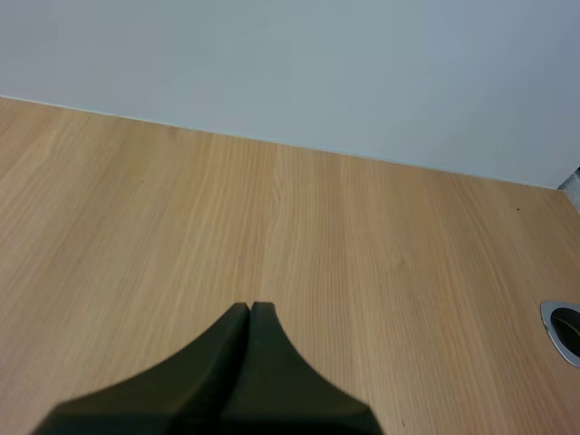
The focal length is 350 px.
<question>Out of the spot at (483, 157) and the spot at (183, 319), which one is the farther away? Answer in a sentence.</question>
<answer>The spot at (483, 157) is further.</answer>
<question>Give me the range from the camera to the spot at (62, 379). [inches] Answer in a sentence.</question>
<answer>It's 9.7 inches away.</answer>
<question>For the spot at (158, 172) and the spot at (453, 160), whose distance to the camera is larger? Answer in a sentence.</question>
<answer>The spot at (453, 160) is the farther one.</answer>
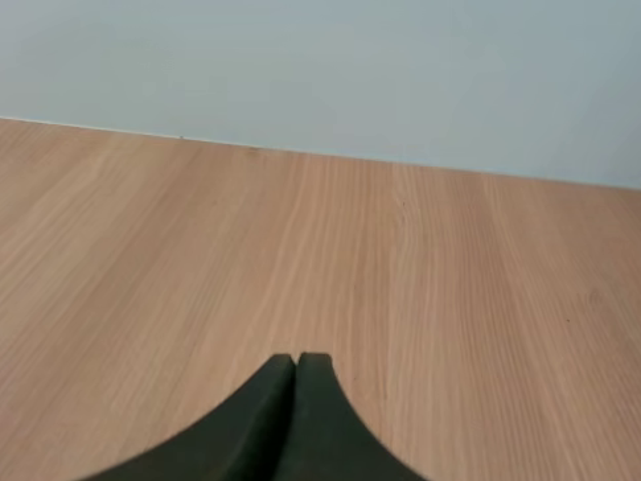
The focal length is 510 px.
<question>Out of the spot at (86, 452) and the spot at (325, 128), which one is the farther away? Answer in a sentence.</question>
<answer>The spot at (325, 128) is further.</answer>
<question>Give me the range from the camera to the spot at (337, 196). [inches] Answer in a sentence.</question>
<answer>It's 17.0 inches away.</answer>
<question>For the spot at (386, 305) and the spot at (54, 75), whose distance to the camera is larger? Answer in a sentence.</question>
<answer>The spot at (54, 75) is the farther one.</answer>
